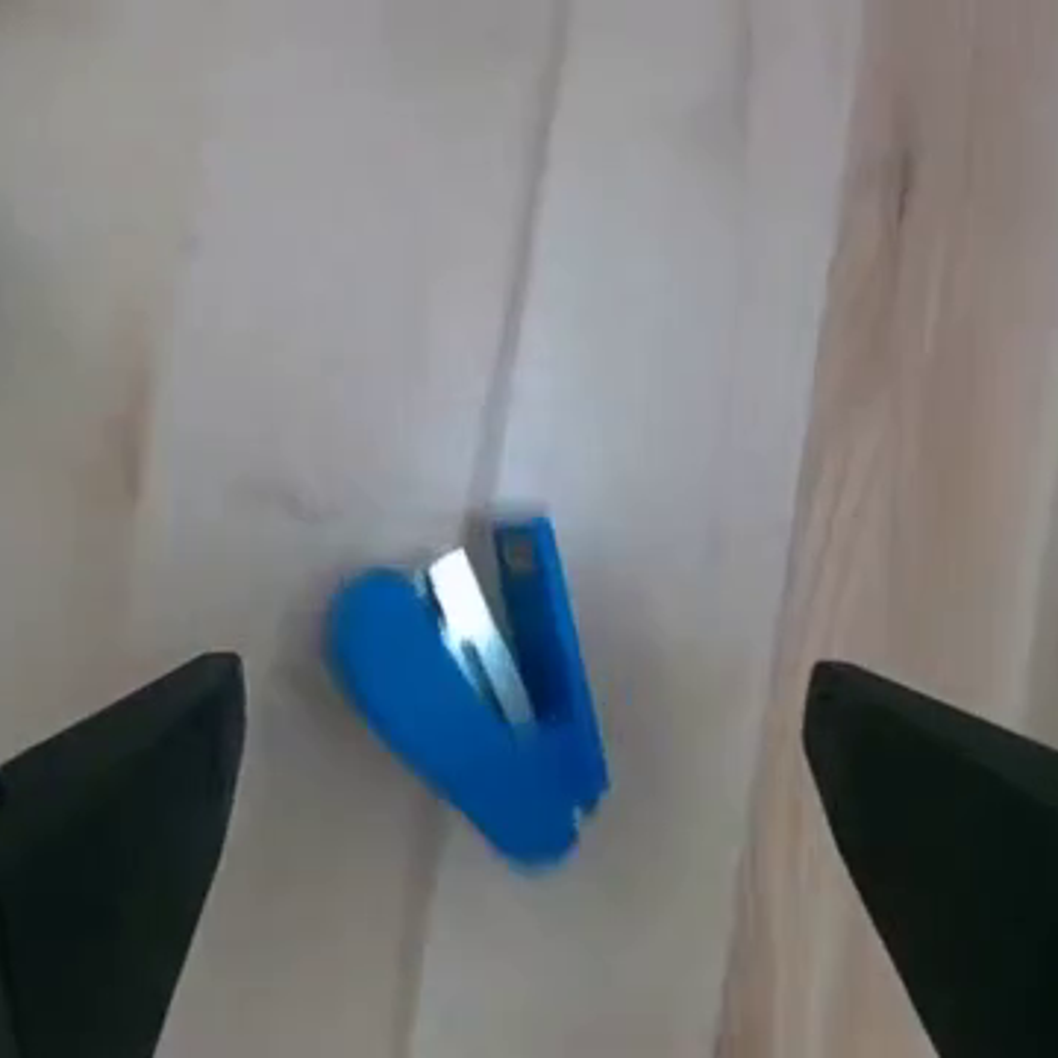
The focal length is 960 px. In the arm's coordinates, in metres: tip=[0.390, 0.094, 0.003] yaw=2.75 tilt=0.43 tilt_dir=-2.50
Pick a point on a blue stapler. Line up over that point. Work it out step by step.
Blue stapler: at (474, 700)
Spot straight below the gripper: (506, 684)
Offset right in the picture ~ -0.005 m
Offset up in the picture ~ -0.002 m
Picture right, in the arm's axes = (cos(yaw), sin(yaw)) = (cos(2.75), sin(2.75)) = (-0.924, 0.382)
Picture up, in the arm's axes = (-sin(yaw), cos(yaw)) = (-0.382, -0.924)
Move = offset right * picture right + offset up * picture up = -0.005 * (-0.924, 0.382) + (-0.002) * (-0.382, -0.924) = (0.005, 0.000) m
Goal = tip + move = (0.390, 0.094) + (0.005, 0.000) = (0.395, 0.094) m
Distance to move = sqrt(0.005**2 + 0.000**2) = 0.005 m
Lined up to begin with (within 0.02 m)? 0.005 < 0.02, so yes
